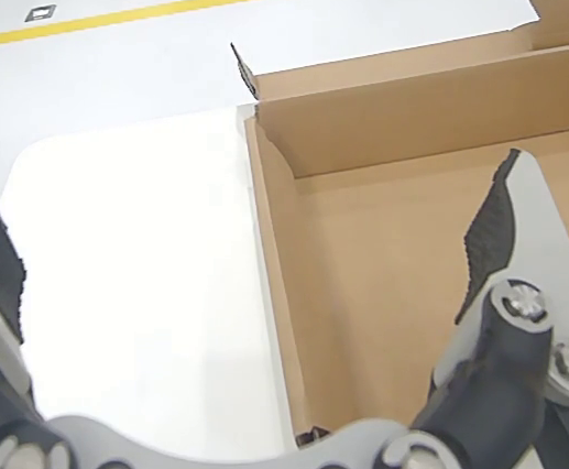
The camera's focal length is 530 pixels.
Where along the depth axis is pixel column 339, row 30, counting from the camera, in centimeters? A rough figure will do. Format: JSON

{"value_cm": 180}

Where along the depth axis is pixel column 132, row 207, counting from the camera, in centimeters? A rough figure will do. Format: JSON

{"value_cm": 42}

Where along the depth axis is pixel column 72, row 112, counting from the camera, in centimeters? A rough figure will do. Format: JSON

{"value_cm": 166}

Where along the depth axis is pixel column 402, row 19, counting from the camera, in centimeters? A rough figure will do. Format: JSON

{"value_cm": 180}

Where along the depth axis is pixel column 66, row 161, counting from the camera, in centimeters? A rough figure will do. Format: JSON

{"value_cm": 46}

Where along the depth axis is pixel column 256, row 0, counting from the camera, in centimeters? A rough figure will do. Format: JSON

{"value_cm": 197}

